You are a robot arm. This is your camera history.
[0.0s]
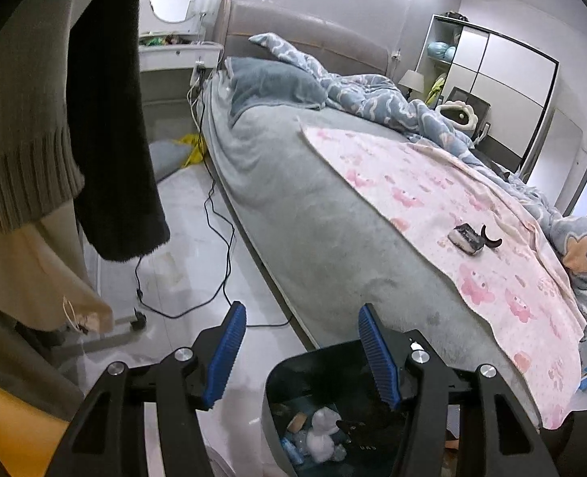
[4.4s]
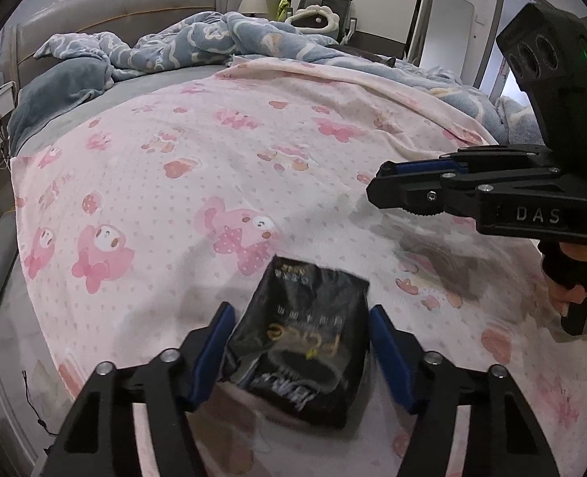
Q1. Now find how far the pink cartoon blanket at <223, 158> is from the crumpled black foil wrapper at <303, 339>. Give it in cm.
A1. Approximately 17.2 centimetres.

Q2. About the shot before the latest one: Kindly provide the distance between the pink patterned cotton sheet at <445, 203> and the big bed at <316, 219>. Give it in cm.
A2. Approximately 27.0 centimetres.

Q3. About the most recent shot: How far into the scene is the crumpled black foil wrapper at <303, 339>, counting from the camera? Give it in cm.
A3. Approximately 8.9 centimetres.

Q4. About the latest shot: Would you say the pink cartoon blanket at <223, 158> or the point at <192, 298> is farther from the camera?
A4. The pink cartoon blanket at <223, 158>.

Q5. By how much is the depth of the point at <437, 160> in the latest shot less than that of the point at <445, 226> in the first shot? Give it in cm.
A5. 23.4 centimetres.

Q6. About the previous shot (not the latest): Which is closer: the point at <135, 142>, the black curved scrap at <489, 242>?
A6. The point at <135, 142>.

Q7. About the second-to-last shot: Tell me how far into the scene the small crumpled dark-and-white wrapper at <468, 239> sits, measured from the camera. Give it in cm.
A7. Approximately 30.7 centimetres.

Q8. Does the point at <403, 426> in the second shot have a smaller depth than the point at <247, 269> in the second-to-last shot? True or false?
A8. True.

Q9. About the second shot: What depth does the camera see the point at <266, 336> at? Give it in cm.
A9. Approximately 9.0 centimetres.

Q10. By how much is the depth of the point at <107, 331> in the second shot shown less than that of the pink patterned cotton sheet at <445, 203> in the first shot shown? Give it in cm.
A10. 33.6 centimetres.

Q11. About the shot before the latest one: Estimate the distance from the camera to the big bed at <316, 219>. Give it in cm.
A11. Approximately 46.5 centimetres.

